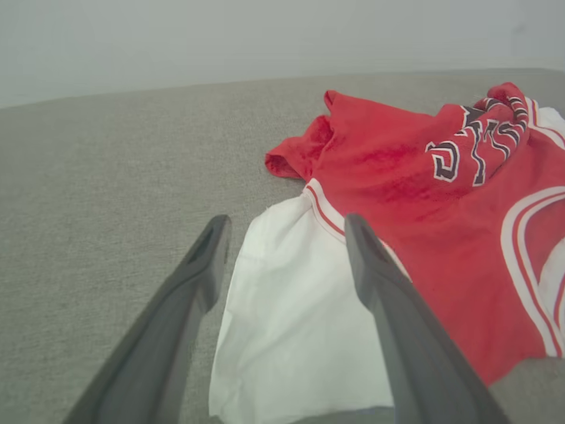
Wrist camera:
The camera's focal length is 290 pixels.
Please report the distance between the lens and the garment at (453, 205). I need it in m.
About 0.216 m.

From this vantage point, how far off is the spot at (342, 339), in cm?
About 17.0 cm.

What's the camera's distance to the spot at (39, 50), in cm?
About 49.8 cm.

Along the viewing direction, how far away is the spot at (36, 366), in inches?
About 6.3 in.

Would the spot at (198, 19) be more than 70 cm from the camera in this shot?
No.

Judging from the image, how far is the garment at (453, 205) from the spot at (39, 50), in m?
About 0.686 m.

